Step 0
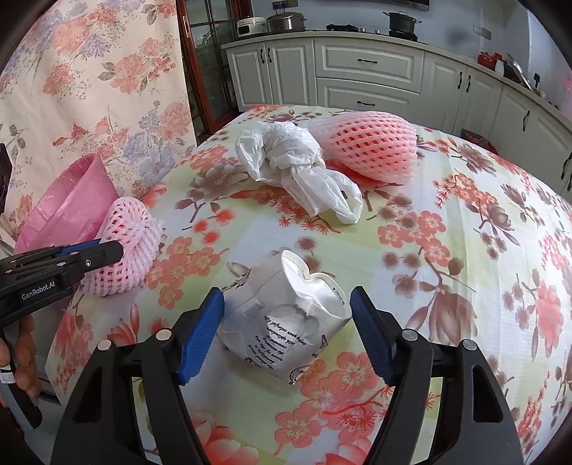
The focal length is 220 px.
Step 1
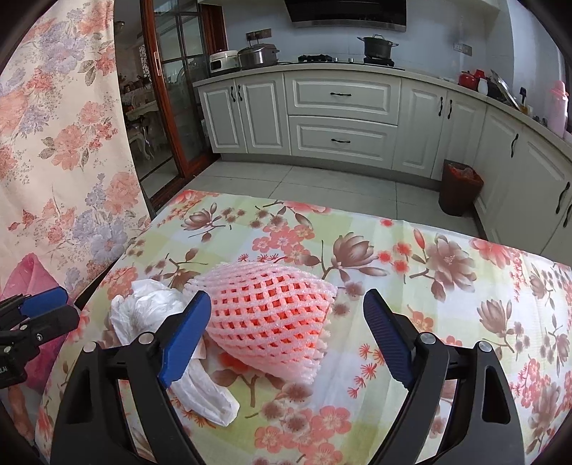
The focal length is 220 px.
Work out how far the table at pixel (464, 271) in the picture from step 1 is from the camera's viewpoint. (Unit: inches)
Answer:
About 7.7 inches
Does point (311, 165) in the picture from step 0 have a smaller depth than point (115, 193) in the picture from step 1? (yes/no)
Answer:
Yes
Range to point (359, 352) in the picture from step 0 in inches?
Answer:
About 4.9 inches
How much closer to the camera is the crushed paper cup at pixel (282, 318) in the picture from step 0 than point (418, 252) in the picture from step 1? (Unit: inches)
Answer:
5.2 inches
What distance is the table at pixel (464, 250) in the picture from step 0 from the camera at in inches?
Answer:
About 6.1 inches
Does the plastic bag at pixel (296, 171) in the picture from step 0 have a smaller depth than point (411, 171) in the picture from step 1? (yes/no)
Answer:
Yes
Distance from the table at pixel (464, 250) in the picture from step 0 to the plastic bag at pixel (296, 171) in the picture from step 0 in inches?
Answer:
About 6.8 inches
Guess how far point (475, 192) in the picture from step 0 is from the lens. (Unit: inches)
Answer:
About 7.8 inches
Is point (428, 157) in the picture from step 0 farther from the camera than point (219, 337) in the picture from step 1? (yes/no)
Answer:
Yes
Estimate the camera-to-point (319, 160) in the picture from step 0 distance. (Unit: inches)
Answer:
About 7.6 inches
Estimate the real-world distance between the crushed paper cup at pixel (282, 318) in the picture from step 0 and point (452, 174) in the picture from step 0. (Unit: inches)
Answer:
About 10.8 inches
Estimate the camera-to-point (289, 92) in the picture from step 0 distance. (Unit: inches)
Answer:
About 57.6 inches
